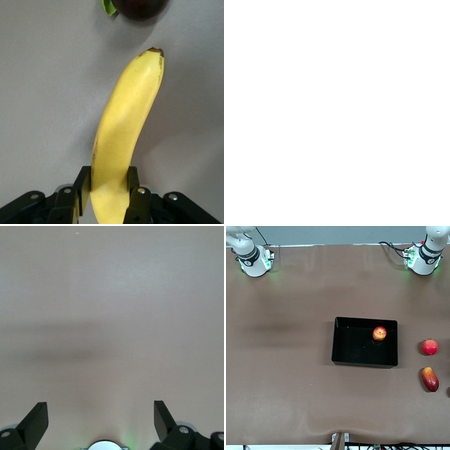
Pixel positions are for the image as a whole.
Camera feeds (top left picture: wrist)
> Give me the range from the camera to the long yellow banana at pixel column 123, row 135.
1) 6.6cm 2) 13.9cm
2
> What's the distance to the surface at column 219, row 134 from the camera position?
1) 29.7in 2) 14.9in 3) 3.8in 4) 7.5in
4
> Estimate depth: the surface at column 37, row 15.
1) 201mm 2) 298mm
1
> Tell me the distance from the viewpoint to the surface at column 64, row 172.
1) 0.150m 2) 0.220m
2
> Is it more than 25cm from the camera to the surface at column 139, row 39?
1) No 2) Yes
1
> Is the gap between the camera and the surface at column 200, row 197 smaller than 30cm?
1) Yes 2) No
1
